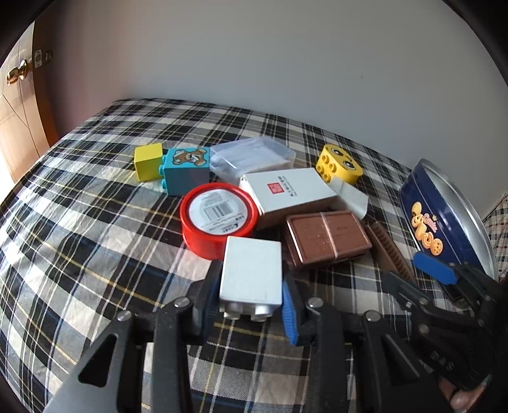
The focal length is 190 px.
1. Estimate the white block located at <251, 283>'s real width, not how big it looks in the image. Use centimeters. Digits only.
3.1
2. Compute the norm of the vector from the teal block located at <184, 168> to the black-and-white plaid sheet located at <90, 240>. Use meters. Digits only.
0.100
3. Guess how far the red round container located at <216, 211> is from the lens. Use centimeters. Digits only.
13.0
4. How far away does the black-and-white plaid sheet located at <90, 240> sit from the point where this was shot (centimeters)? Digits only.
12.0
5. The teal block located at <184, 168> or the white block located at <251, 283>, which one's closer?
white block
